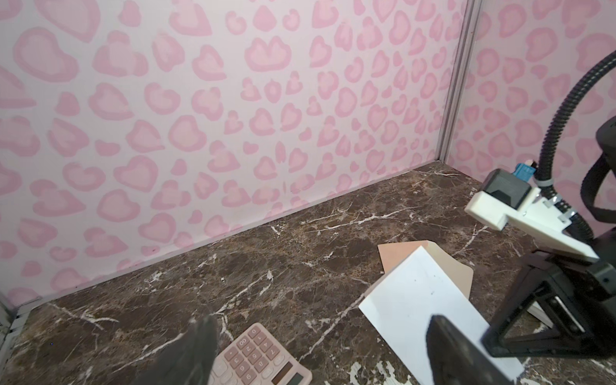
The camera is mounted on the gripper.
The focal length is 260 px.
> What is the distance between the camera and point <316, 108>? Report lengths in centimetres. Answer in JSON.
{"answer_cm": 64.9}
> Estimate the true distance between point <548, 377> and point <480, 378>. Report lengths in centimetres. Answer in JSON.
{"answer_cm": 48.2}
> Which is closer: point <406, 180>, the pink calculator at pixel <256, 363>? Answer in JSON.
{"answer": "pink calculator at pixel <256, 363>"}
